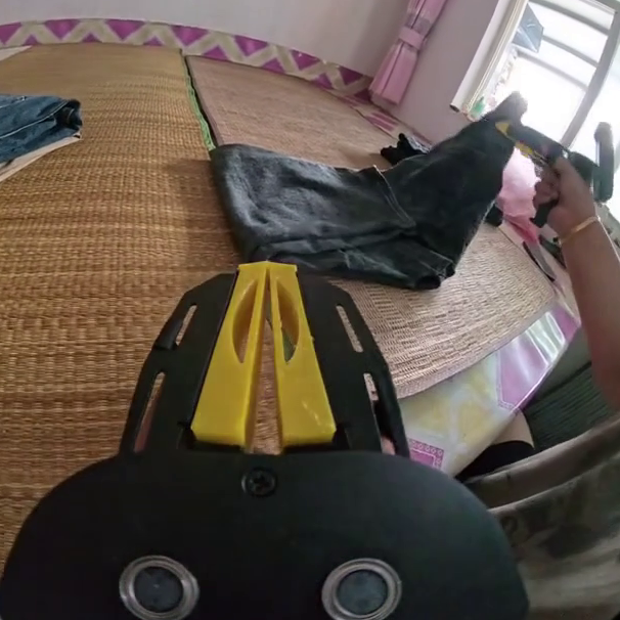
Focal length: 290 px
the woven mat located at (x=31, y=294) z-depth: 254 mm
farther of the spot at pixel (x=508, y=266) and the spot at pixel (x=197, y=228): The spot at pixel (x=508, y=266)
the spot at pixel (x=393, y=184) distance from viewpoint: 804 mm
